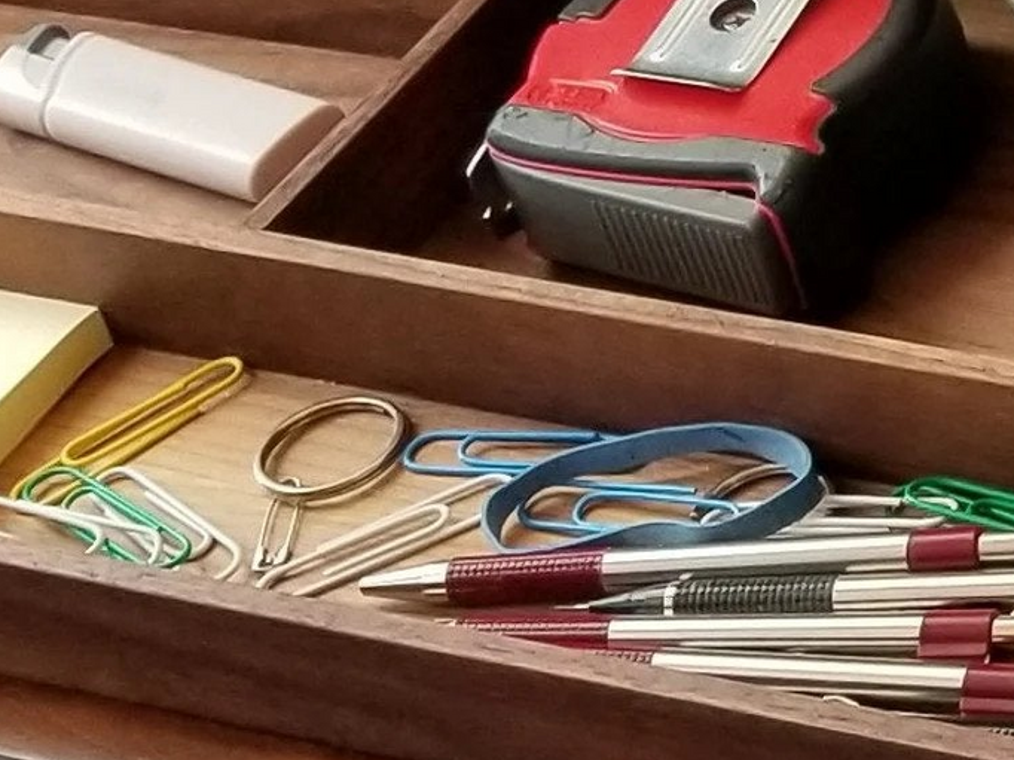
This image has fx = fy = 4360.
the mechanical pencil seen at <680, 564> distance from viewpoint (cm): 79.7
